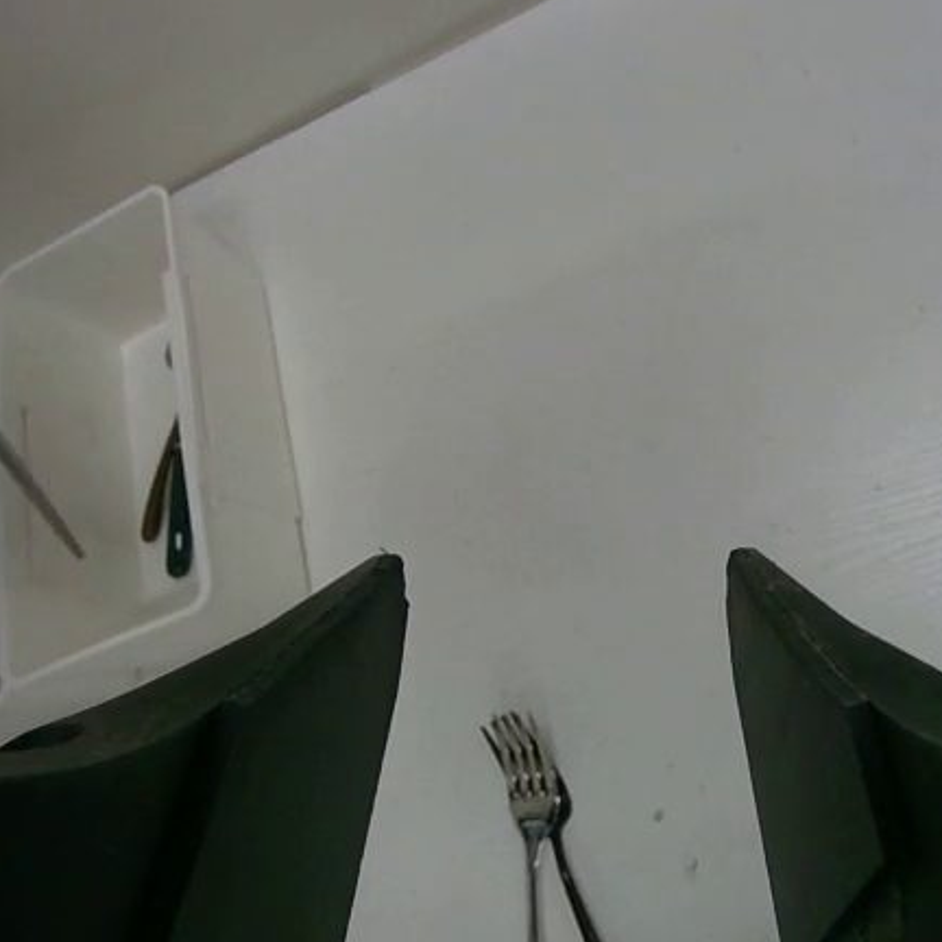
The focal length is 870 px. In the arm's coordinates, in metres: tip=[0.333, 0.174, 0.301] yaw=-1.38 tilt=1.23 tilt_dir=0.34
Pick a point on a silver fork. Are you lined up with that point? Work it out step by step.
Silver fork: pixel (526, 764)
Spot straight below the gripper: (821, 677)
Gap right in the image ≈ -0.149 m
Gap up in the image ≈ -0.036 m
Image right, in the arm's axes = (cos(yaw), sin(yaw)) = (cos(-1.38), sin(-1.38)) = (0.190, -0.982)
Image up, in the arm's axes = (-sin(yaw), cos(yaw)) = (0.982, 0.190)
Move = gap right * image right + gap up * image up = -0.149 * (0.190, -0.982) + (-0.036) * (0.982, 0.190) = (-0.064, 0.139) m
New position = tip + move = (0.333, 0.174) + (-0.064, 0.139) = (0.269, 0.313) m
Length of the move = sqrt((-0.064)^2 + 0.139^2) = 0.153 m
Lined up (within 0.02 m)? 0.153 >= 0.02, so no
